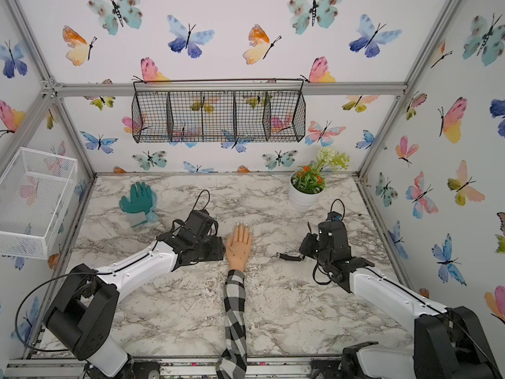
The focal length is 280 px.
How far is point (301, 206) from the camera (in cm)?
111.2
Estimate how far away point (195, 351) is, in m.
0.802
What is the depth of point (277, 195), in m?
1.164
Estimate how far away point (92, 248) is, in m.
1.009
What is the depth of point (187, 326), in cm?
84.2
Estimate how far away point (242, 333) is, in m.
0.800
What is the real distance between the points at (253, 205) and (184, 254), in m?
0.554
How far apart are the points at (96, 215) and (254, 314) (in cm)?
68.7
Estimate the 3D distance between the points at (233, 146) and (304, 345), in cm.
75.1
